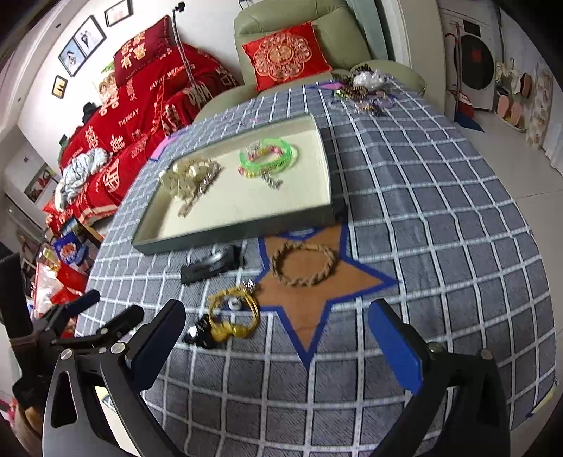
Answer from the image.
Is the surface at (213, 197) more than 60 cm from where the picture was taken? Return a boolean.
false
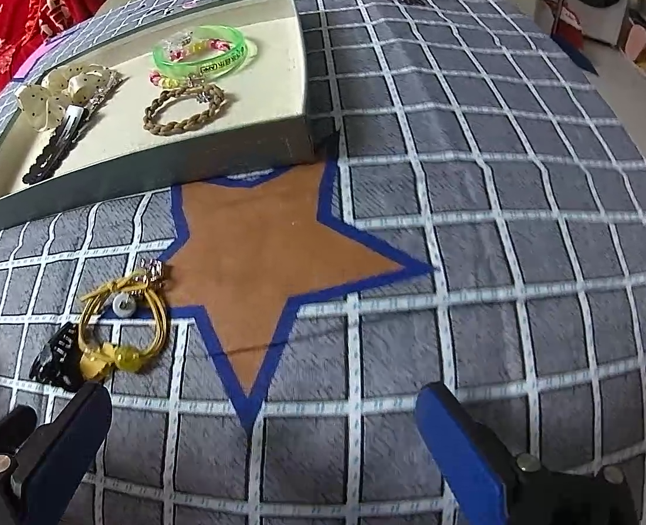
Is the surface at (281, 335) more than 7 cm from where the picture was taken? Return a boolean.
true
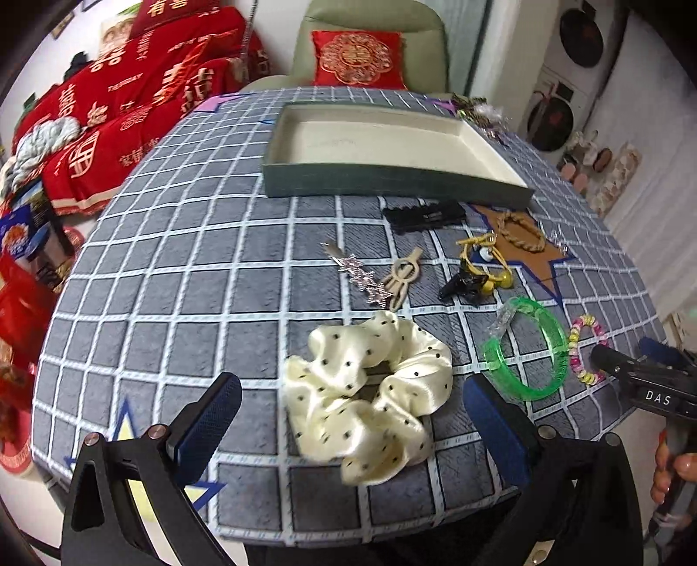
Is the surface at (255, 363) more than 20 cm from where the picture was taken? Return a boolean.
false
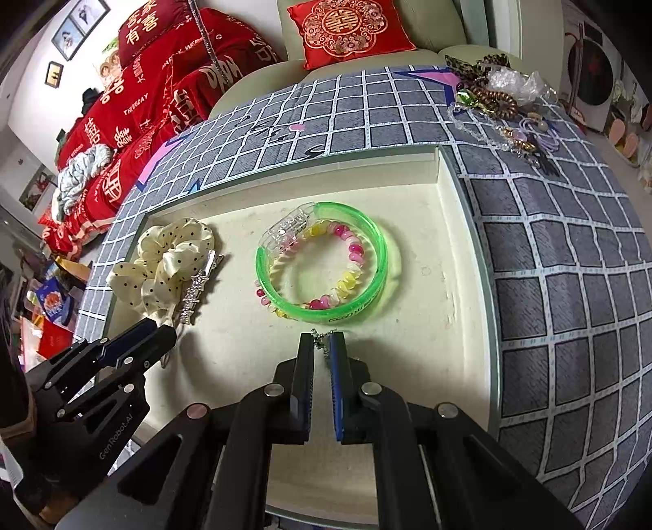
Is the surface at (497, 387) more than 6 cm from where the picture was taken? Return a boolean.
true
